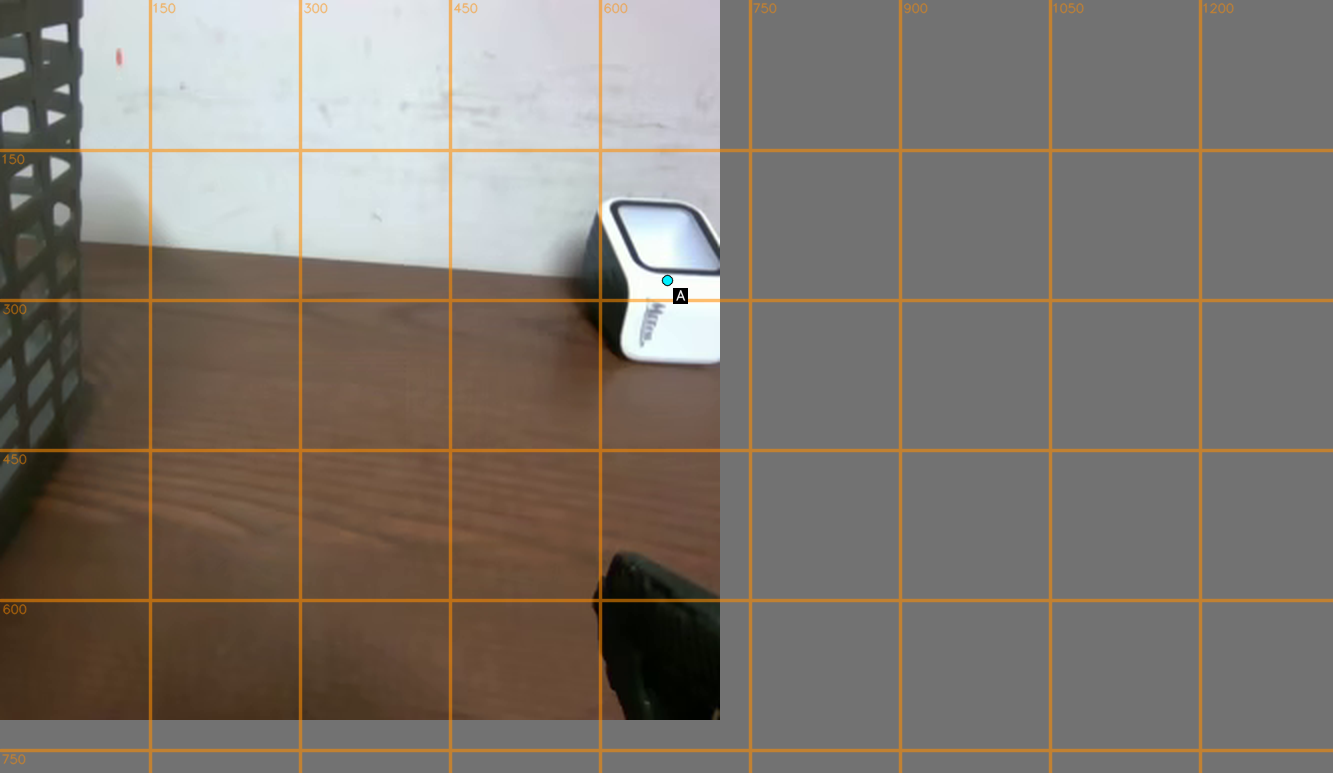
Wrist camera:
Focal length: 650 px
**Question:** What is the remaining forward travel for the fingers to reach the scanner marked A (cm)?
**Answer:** 35.2 cm.

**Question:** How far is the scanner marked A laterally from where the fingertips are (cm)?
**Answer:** Right by 26.6 cm.

